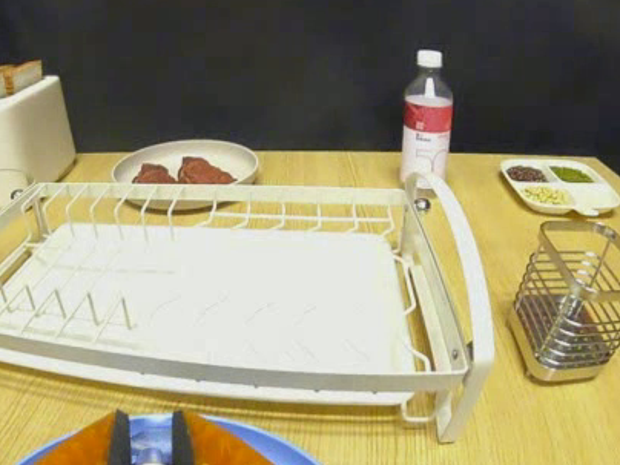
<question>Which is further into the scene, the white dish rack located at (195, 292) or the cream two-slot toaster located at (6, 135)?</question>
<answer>the cream two-slot toaster</answer>
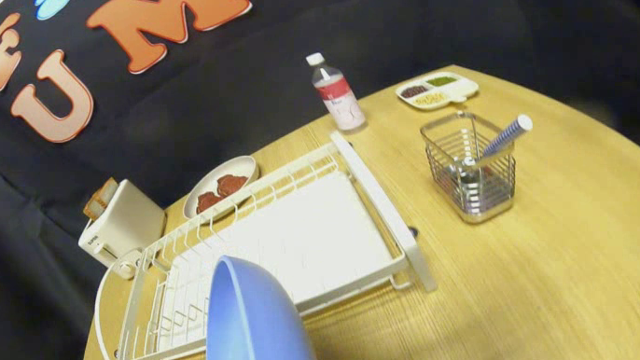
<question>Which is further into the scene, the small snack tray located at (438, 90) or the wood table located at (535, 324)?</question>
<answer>the small snack tray</answer>
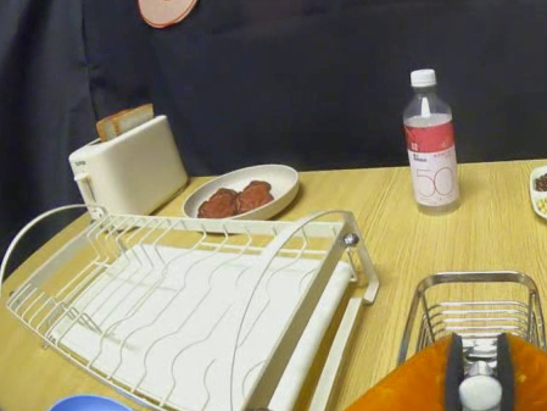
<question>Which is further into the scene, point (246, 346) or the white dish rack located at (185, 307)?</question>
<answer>the white dish rack located at (185, 307)</answer>
